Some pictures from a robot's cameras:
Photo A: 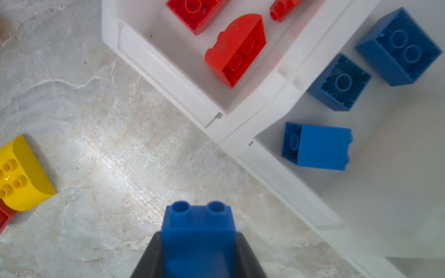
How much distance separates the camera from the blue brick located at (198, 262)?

9 centimeters

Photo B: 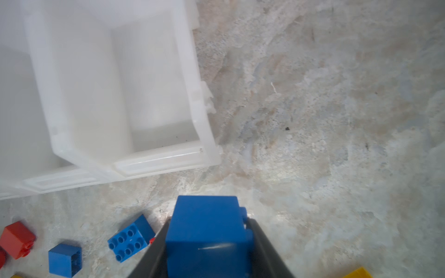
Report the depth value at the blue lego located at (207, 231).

8 centimeters

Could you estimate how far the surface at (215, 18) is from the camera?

17 centimeters

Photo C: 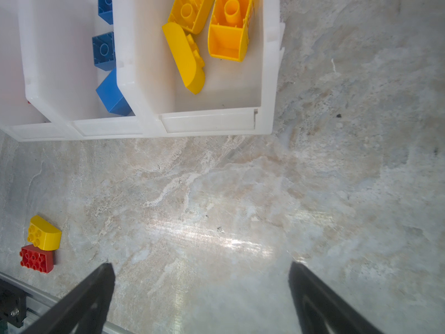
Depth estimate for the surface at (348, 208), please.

20 centimeters

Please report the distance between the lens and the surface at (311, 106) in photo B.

17 centimeters

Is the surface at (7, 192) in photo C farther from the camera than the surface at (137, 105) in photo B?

yep

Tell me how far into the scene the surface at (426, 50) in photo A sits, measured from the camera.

18 centimeters

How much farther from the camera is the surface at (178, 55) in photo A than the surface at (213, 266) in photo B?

10 centimeters

